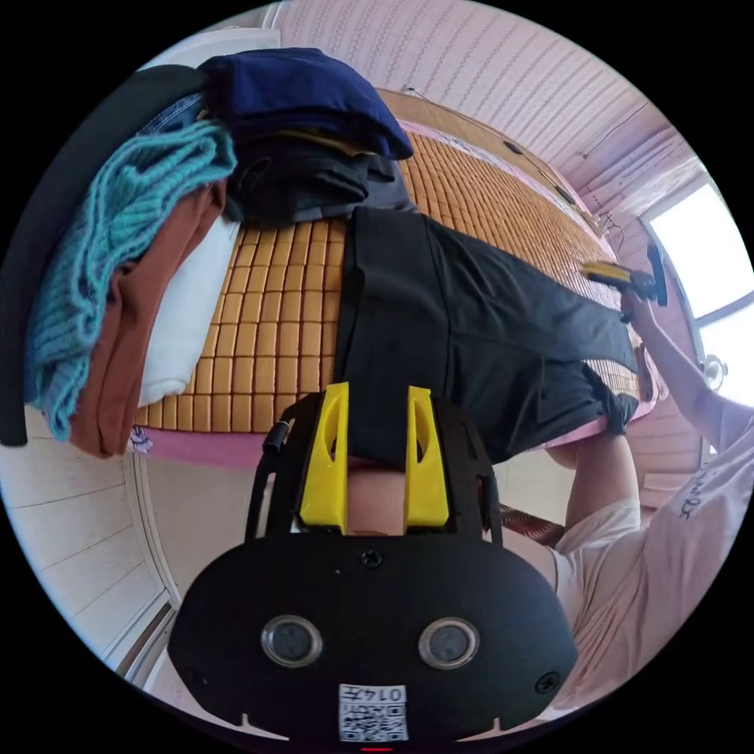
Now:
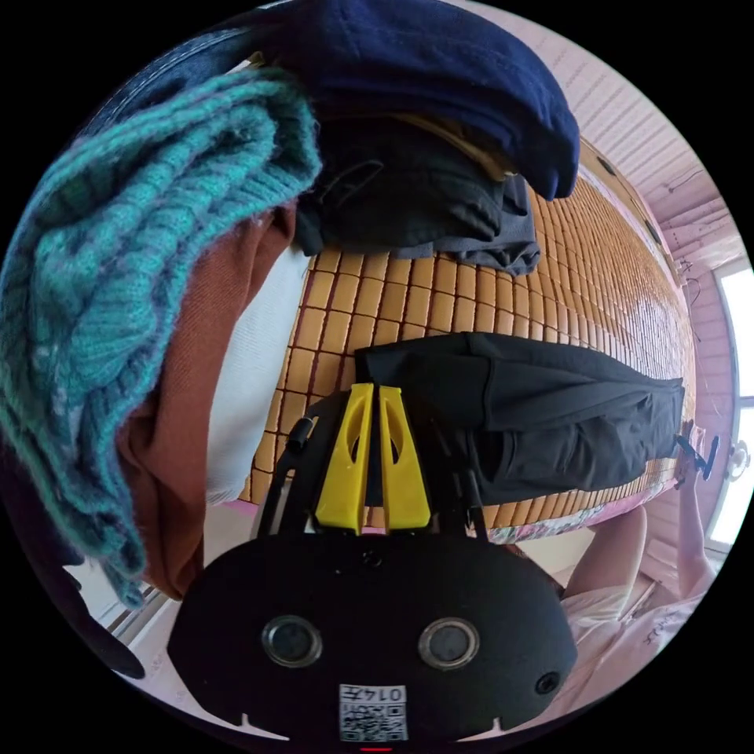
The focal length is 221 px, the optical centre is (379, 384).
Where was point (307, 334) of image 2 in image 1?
[237, 284]
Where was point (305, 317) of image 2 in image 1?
[235, 273]
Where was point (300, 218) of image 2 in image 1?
[228, 198]
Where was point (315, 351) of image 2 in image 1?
[243, 293]
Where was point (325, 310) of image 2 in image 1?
[250, 267]
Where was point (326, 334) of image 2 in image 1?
[250, 281]
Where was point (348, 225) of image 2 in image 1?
[260, 205]
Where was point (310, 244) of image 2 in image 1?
[236, 216]
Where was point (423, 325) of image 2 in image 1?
[322, 264]
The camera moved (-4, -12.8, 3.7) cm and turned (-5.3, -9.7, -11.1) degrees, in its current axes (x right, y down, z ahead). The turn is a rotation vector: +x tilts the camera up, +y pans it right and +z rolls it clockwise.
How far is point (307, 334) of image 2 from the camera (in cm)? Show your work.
In image 1: (237, 284)
Lens distortion: too large to triangulate
Estimated depth ≈ 20.0 cm
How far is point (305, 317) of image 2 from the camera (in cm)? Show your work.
In image 1: (235, 273)
Lens distortion: too large to triangulate
Estimated depth ≈ 20.0 cm
